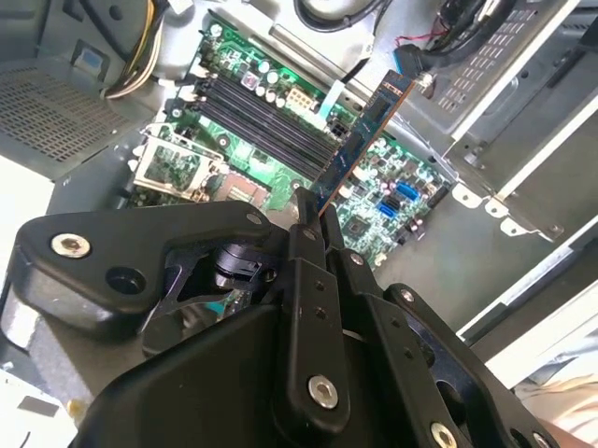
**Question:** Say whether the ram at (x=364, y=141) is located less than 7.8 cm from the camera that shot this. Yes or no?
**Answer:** No.

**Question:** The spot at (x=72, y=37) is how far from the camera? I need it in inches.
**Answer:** 11.3 in from the camera.

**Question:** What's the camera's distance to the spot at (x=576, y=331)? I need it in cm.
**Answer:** I'd say 45.3 cm.

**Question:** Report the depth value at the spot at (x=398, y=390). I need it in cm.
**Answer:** It's about 7.0 cm away.

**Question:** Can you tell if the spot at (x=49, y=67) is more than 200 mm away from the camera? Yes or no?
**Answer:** Yes.

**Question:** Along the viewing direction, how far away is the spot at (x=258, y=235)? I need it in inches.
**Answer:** Around 4.4 in.

